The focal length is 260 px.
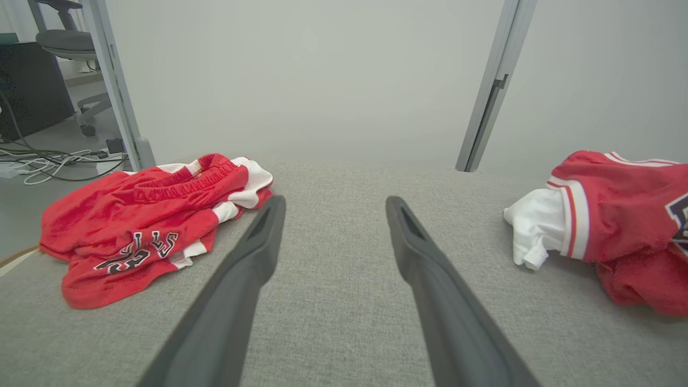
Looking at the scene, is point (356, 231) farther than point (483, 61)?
No

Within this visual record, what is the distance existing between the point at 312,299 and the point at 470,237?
0.601 feet

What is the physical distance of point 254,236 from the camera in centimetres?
8.5

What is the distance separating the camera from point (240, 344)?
65 millimetres

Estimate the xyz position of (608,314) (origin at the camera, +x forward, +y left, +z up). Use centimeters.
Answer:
(21.2, -22.4, -10.6)

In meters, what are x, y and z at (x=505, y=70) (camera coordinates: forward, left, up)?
(0.629, -0.393, 0.286)

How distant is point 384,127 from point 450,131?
0.18 meters

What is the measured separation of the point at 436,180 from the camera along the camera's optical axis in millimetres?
411

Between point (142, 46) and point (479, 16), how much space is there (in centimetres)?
84.2

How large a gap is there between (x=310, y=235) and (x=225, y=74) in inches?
24.16

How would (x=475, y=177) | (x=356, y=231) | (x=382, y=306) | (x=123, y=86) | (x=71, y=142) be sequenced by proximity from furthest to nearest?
1. (x=71, y=142)
2. (x=123, y=86)
3. (x=475, y=177)
4. (x=356, y=231)
5. (x=382, y=306)

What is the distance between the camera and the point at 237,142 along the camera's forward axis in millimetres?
796

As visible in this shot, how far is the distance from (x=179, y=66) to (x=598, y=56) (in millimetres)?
1038

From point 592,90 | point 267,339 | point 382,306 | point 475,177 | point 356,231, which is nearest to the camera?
point 267,339

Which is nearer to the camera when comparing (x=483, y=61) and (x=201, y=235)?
(x=201, y=235)

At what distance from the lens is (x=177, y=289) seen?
8.52 inches

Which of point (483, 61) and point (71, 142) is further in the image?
point (71, 142)

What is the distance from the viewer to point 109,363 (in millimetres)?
169

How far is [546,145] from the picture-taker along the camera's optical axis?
0.70 meters

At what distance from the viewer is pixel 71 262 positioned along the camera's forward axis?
9.05 inches

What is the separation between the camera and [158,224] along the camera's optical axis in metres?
0.24

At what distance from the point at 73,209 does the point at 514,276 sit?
44.3 cm

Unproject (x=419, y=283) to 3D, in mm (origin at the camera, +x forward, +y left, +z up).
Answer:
(73, -21, -26)
